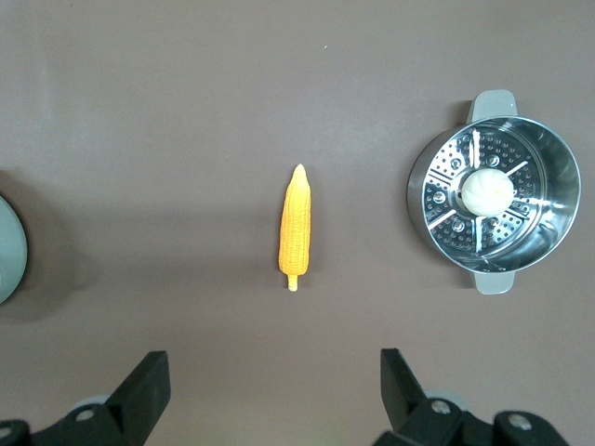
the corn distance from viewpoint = 582 mm
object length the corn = 214 mm
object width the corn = 47 mm
